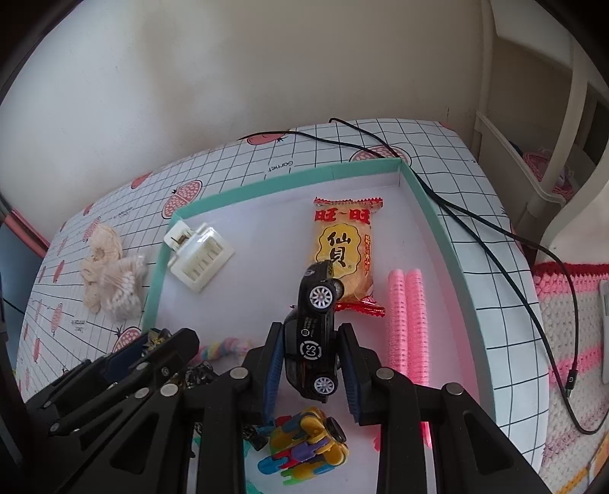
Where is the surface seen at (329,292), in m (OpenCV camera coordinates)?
(0.009, 0.010, 0.100)

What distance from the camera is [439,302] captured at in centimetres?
14.0

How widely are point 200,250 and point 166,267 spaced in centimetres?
4.9

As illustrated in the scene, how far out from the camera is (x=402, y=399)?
6.3cm

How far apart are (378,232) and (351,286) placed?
0.064 m

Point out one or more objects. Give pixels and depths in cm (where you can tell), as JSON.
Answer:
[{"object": "black cable", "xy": [502, 252]}, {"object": "multicoloured plastic block toy", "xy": [308, 440], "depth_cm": 8.7}]

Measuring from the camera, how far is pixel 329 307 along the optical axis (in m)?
0.100

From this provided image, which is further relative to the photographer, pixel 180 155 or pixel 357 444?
pixel 180 155

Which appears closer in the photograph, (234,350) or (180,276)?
(234,350)

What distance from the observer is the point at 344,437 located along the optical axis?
0.317 ft

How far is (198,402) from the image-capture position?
6.5 cm

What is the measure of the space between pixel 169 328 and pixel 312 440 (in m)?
0.155

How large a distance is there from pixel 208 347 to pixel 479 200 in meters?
0.267

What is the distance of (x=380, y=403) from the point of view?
67mm

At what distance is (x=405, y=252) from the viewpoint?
164mm

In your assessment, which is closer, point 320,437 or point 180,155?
point 320,437

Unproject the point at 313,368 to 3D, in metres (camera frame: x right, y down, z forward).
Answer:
(0.002, 0.045, 0.099)

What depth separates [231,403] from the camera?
0.062m
